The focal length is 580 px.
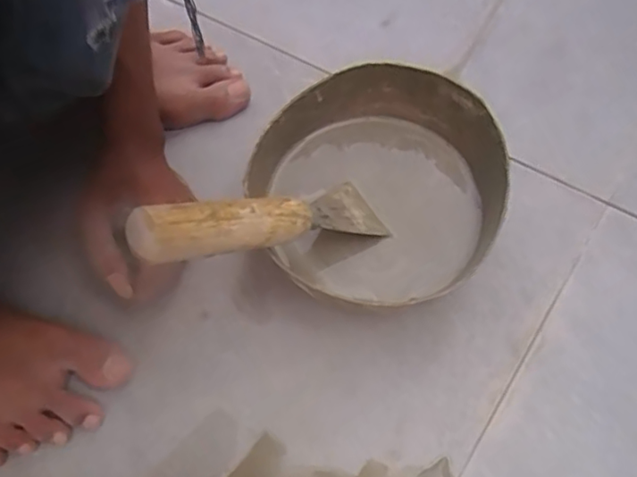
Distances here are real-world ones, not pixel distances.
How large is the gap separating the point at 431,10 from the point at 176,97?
0.255 metres

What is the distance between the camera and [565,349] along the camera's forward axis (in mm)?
409

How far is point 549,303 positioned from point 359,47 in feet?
0.952

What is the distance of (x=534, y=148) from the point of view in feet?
1.598

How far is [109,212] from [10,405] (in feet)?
0.496

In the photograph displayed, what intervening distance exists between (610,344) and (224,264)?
29.6cm

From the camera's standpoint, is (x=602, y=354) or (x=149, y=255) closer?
(x=149, y=255)

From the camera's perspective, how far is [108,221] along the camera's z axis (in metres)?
0.415

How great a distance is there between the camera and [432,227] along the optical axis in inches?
17.23

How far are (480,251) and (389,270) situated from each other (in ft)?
0.227

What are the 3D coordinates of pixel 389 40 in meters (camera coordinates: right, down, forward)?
(0.066, -0.184, 0.556)

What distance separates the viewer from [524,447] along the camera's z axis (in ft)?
1.253

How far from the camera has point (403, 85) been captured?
452 mm

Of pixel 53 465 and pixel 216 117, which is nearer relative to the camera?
pixel 53 465

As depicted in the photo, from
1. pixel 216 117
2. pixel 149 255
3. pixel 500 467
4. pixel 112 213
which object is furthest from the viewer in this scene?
pixel 216 117

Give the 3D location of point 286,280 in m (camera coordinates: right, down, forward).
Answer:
(-0.025, 0.033, 0.444)

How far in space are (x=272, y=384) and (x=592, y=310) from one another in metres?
0.241

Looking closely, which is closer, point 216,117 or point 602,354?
point 602,354

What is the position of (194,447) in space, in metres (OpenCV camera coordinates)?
(-0.087, 0.147, 0.394)

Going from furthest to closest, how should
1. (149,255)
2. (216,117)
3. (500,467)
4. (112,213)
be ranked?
(216,117), (112,213), (500,467), (149,255)

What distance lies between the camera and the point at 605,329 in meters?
0.415

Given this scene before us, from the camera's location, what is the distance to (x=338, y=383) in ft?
1.340

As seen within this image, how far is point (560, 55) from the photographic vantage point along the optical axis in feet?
1.742
